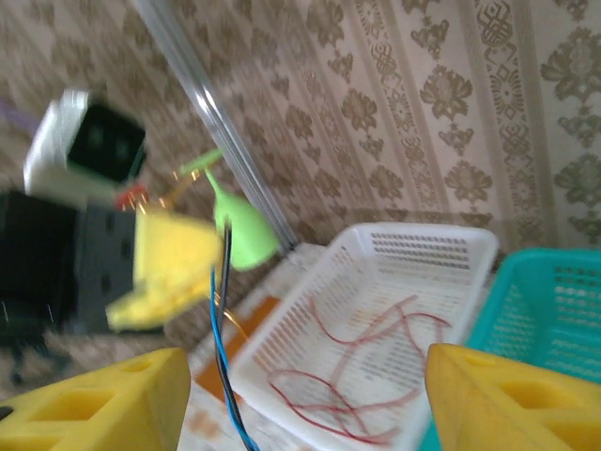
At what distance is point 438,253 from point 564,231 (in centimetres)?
16.6

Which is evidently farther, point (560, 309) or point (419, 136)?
point (419, 136)

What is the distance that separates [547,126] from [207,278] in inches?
16.69

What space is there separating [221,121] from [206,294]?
2.224 ft

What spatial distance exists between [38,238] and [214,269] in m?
0.081

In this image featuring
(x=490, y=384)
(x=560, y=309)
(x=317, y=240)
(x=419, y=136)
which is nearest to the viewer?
(x=490, y=384)

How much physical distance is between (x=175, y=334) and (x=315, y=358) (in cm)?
36.6

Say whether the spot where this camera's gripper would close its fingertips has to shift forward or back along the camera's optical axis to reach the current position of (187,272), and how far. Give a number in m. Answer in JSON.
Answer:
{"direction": "forward", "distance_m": 0.066}

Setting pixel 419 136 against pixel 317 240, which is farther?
pixel 317 240

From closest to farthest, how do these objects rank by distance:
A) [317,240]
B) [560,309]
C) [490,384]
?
[490,384] < [560,309] < [317,240]

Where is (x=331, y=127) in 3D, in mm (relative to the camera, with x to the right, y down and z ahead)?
(48, -167, 628)

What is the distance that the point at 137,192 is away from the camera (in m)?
0.605

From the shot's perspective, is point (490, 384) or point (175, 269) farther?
point (175, 269)

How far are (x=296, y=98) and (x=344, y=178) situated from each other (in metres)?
0.168

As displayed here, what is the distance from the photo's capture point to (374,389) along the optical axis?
1.619 feet

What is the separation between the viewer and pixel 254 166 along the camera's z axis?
85.1cm

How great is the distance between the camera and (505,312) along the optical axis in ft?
1.356

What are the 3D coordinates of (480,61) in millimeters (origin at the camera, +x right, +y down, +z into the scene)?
(202, -187, 414)

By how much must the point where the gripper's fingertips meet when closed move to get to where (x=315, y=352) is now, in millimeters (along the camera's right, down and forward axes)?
(18, 167, 487)

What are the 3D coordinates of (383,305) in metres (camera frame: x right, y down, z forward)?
(0.134, 0.134, 0.611)

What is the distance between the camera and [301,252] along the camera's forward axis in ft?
2.862

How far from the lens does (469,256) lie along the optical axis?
20.91 inches

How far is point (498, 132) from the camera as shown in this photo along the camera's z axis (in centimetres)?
45.2

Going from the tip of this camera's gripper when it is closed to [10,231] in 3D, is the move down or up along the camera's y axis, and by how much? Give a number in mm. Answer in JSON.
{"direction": "up", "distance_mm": 33}

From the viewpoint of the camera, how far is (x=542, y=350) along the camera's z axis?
43.9cm

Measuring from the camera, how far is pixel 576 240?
0.471m

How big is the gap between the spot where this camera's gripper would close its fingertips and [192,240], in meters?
0.092
